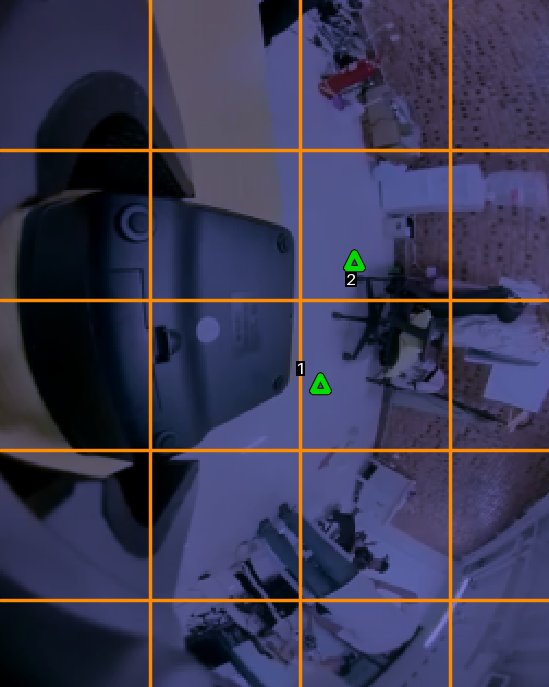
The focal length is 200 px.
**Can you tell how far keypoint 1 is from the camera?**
4.9ft.

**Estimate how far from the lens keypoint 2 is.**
4.6ft.

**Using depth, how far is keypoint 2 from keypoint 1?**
3.2ft.

